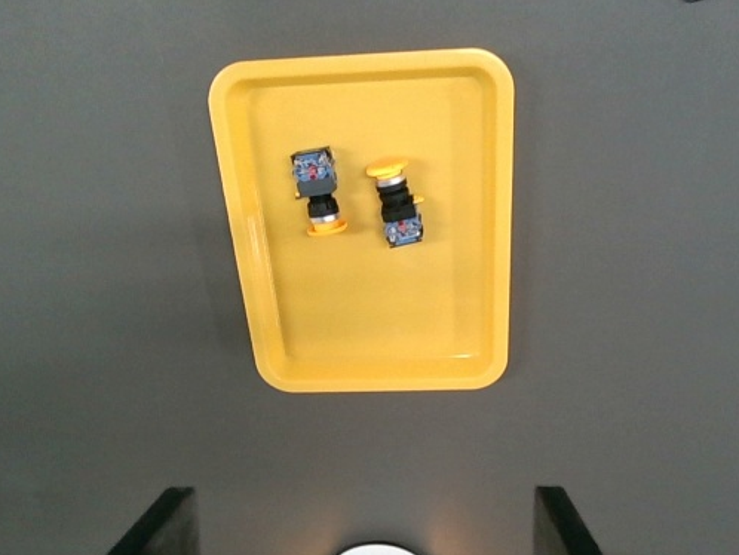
The range from the camera to the spot at (343,533) is 735 millimeters.
The spot at (128,373) appears at a camera distance of 670 millimeters.
From the camera's viewpoint, the farther of the spot at (441,352) and the spot at (294,166) is the spot at (441,352).
The actual distance between the spot at (128,373) and the spot at (294,166) is close to 329 millimeters.
The estimated depth of the spot at (643,422) from the camera is 631 millimeters.
The camera sees the spot at (623,478) at a depth of 662 millimeters.
